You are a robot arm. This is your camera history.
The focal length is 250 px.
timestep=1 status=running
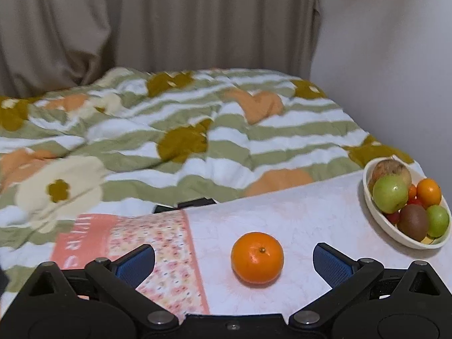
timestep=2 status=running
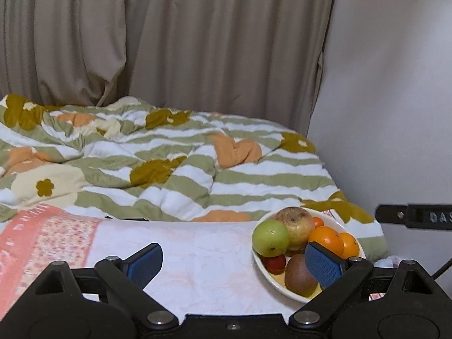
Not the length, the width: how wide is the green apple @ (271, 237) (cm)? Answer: About 5.1 cm.
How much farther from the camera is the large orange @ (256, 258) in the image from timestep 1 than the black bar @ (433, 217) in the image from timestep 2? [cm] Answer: 9.7 cm.
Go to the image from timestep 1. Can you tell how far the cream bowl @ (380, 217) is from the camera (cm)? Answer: About 30.9 cm.
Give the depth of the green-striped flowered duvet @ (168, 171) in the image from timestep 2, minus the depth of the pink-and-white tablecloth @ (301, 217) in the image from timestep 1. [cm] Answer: 44.7 cm.
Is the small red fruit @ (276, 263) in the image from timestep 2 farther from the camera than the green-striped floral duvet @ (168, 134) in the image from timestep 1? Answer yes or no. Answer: No.
